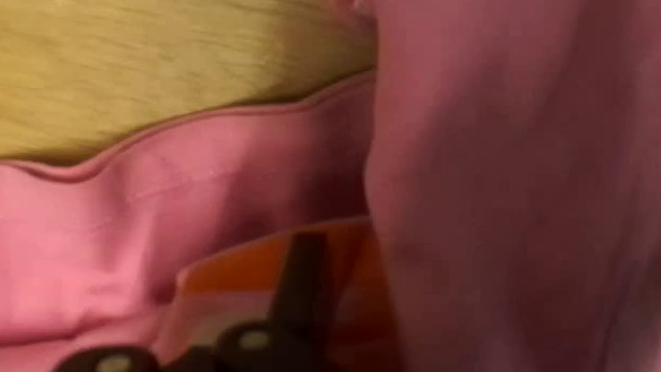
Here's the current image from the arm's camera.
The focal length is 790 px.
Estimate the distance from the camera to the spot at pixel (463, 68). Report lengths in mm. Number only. 139
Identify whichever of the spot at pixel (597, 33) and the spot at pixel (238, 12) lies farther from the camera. spot at pixel (238, 12)
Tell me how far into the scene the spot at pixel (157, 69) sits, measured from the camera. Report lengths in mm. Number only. 194
